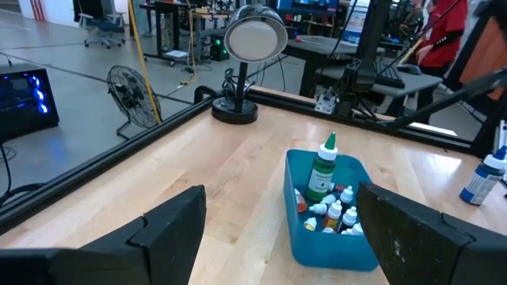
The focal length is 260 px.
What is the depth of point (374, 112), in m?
0.848
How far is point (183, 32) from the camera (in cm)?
395.3
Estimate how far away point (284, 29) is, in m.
0.496
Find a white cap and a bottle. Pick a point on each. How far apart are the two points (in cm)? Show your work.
White cap: pixel (349, 218), depth ≈ 33.3 cm
Bottle: pixel (325, 161), depth ≈ 36.2 cm
Difference across the image ≈ 7.7 cm
Depth difference = 36.2 - 33.3 = 2.9 cm
Total distance = √(difference across the image² + depth difference²) = √(7.7² + 2.9²) = 8.2 cm
